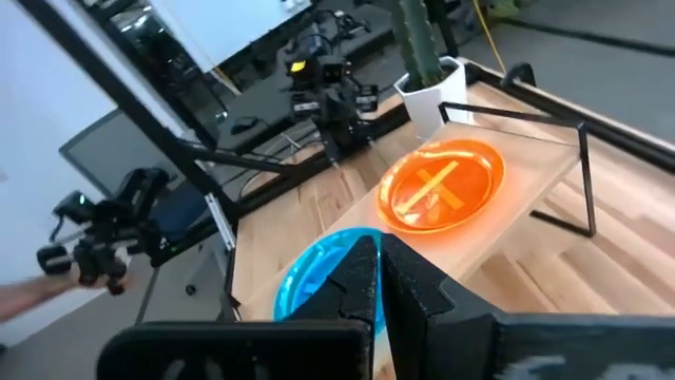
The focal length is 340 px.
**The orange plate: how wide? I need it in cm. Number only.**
16

